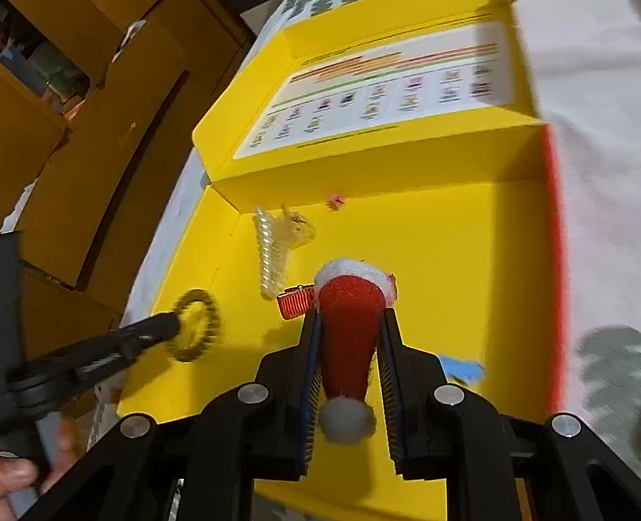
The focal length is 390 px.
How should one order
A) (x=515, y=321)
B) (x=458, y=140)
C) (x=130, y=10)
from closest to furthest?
1. (x=515, y=321)
2. (x=458, y=140)
3. (x=130, y=10)

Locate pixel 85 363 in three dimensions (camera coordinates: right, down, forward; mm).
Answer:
(-128, 58, 179)

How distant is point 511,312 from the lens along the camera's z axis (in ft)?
0.720

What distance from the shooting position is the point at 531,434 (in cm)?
6.8

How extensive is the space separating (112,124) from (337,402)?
1074 millimetres

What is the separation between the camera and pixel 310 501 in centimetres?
21.3

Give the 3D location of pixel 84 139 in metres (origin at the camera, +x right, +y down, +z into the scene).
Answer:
(-0.626, -0.298, 0.846)

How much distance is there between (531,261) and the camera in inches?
8.96

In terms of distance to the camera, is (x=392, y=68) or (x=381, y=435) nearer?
(x=381, y=435)

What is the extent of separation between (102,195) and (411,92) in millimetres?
898

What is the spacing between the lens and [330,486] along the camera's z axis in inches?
8.85

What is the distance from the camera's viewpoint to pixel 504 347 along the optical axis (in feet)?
0.694

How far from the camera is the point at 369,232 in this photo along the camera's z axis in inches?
12.40

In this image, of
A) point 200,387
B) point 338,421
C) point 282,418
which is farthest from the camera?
point 200,387

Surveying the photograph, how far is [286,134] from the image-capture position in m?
0.369

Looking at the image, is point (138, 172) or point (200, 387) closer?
point (200, 387)

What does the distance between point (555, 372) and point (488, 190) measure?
165mm

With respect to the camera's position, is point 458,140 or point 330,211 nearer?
point 458,140

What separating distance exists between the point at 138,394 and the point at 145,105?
37.71 inches

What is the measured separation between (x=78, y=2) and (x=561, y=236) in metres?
1.431

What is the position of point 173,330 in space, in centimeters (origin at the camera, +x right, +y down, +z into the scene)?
(-10.8, 5.2, 26.8)

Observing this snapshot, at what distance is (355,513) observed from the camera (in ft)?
0.655

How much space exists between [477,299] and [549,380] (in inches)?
2.86
